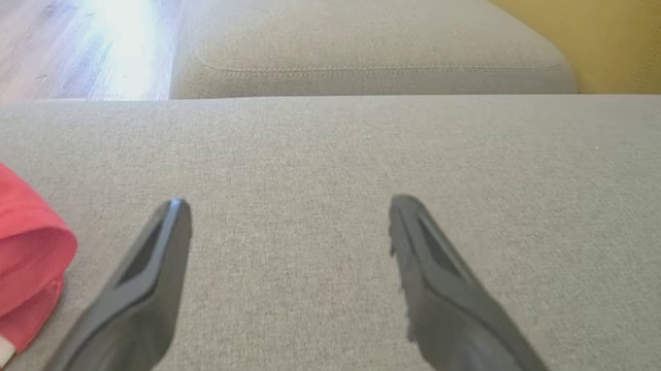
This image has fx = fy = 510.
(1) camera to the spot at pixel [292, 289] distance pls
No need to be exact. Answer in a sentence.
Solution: It's 26 centimeters away.
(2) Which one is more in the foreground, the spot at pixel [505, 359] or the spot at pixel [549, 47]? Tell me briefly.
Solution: Closer: the spot at pixel [505, 359]
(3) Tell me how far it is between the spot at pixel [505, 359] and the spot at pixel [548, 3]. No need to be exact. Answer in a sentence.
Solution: I get 89 centimeters.
